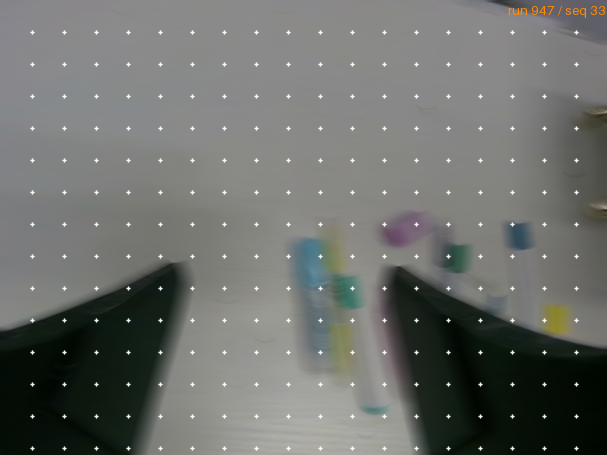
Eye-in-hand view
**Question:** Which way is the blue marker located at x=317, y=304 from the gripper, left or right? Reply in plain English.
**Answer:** From the hand's current position, the blue marker located at x=317, y=304 is to the right.

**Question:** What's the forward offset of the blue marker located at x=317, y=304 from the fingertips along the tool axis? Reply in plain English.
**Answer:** Along the gripper's pointing direction, the blue marker located at x=317, y=304 lies ahead of the fingertips by 7.8 centimetres.

